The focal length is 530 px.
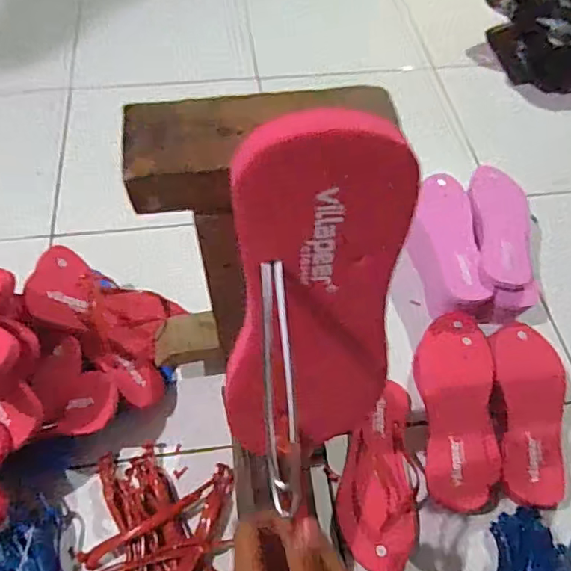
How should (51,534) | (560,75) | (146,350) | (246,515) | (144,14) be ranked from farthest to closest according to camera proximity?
(144,14) → (560,75) → (146,350) → (51,534) → (246,515)

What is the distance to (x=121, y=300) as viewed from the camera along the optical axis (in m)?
0.707

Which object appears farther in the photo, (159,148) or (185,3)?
(185,3)

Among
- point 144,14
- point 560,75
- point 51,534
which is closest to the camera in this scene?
point 51,534

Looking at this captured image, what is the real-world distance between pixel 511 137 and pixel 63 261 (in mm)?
1028

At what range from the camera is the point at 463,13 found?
1186 mm

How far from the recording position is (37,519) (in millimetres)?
618

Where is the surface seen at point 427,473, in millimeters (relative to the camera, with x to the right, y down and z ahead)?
(179, 238, 674)

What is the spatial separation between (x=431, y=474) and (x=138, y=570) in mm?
371

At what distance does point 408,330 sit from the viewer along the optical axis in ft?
2.736

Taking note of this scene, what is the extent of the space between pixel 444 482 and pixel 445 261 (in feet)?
0.996

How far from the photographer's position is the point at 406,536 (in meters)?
0.652

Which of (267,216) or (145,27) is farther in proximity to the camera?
(145,27)

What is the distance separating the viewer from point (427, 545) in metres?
0.655

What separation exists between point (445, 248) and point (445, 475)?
1.032ft

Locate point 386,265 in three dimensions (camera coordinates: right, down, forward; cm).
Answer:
(4.8, -0.9, 25.0)

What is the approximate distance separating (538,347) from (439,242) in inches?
7.84

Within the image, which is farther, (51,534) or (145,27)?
(145,27)

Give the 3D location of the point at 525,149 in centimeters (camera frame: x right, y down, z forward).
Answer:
(55.8, -31.5, 123.6)

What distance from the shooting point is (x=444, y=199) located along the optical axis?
2.687ft

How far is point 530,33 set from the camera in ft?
3.776

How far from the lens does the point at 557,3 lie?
1.127m

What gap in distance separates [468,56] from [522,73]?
124mm
